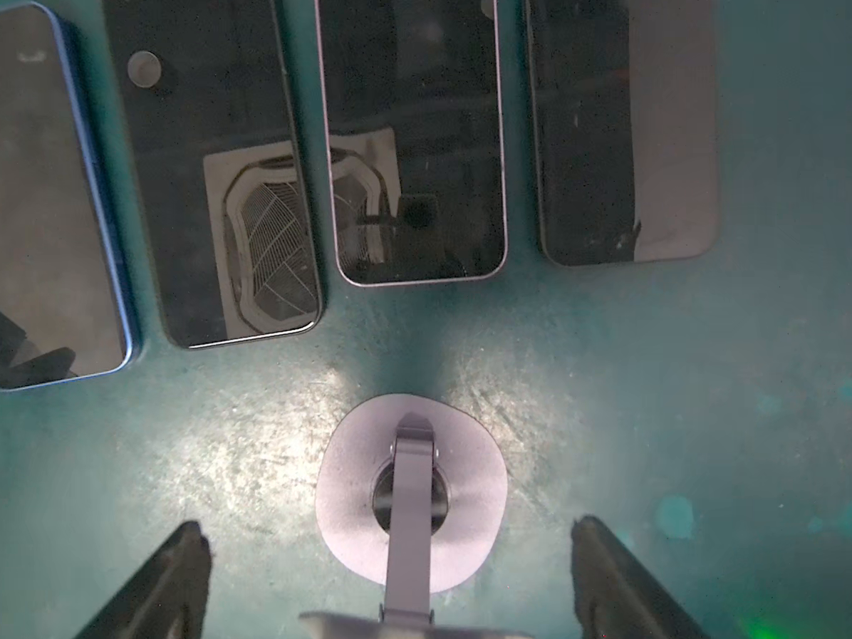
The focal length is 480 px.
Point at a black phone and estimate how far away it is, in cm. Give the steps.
Location: (193, 30)
Edges: (134, 162), (295, 136)
Span in the image = √((295 - 134)² + (162 - 136)²) = 163 px
Real span ≈ 7.1 cm
Distance from the camera = focal length × real span / span in the image = 480 × 7.1 / 163 = 20.9 cm
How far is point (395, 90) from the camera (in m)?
0.197
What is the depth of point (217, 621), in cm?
22.3
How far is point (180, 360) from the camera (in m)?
0.216
